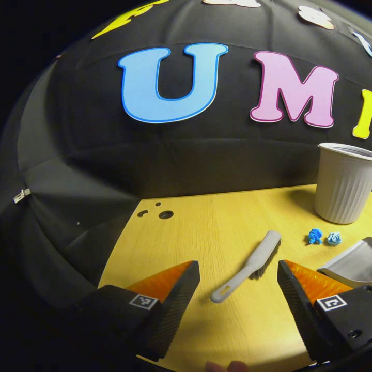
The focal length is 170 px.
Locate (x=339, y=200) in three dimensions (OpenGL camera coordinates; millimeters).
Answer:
(447, -51, -333)

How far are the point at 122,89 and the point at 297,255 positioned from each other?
73.5cm

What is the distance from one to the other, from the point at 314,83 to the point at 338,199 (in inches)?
19.67

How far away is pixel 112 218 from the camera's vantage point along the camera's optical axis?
0.628 m

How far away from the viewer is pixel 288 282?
90 mm

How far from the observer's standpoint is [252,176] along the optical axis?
0.616m

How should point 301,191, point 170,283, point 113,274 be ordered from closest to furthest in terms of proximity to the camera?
point 170,283 → point 113,274 → point 301,191

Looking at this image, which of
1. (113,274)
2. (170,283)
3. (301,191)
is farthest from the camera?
(301,191)

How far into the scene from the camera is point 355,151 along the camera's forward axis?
362 millimetres

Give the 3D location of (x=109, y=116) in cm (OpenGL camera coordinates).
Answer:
(-27.8, 25.2, -46.8)

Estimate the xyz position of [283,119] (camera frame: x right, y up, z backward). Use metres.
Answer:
(0.328, 0.279, -0.469)

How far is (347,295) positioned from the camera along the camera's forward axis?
0.039m

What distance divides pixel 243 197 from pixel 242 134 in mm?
288

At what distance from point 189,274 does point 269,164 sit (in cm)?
58.8

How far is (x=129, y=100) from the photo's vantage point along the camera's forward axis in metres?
0.438

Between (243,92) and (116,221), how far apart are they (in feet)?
2.274

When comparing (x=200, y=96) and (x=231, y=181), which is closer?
(x=200, y=96)

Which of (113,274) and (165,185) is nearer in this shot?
(113,274)

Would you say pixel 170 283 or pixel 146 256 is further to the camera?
pixel 146 256

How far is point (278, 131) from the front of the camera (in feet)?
1.630

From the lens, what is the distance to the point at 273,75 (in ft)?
1.245

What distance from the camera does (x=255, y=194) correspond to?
642 millimetres

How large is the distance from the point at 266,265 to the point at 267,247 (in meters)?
0.051
